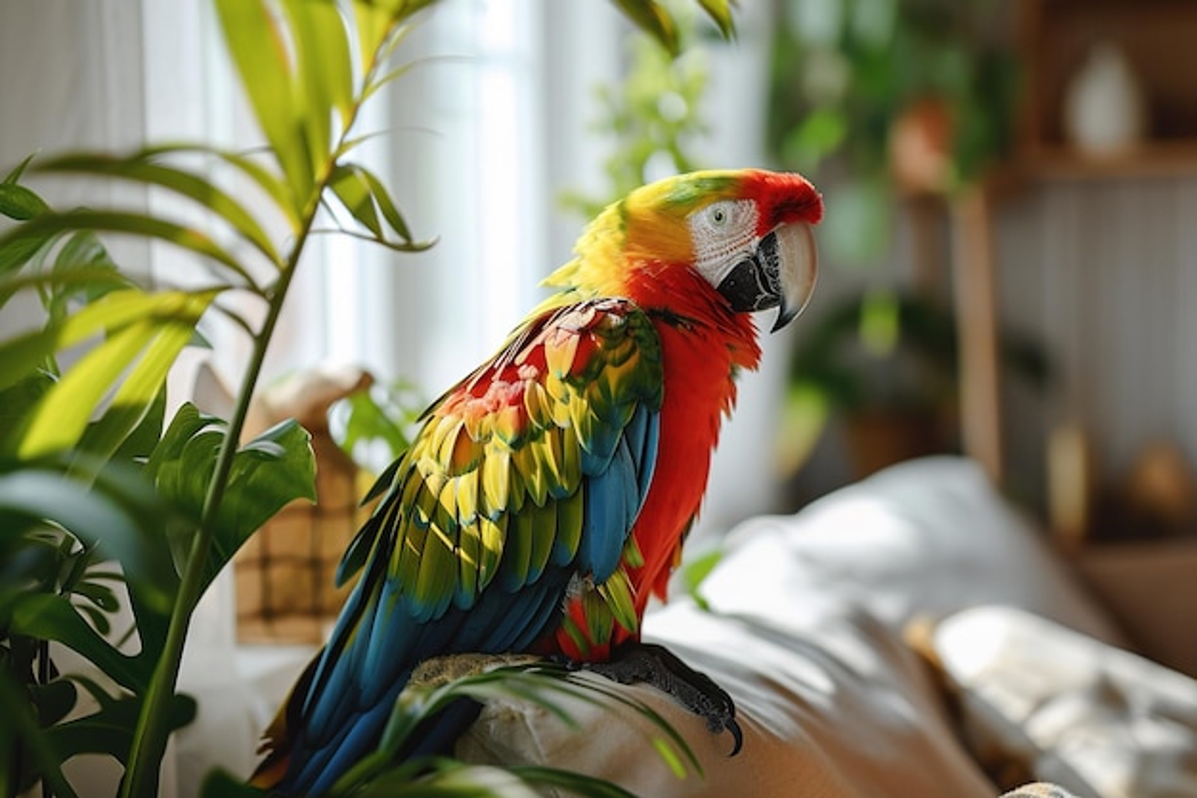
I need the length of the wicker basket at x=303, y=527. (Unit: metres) 0.27
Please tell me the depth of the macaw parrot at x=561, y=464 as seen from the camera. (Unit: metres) 1.67
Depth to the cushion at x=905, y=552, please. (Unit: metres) 2.64
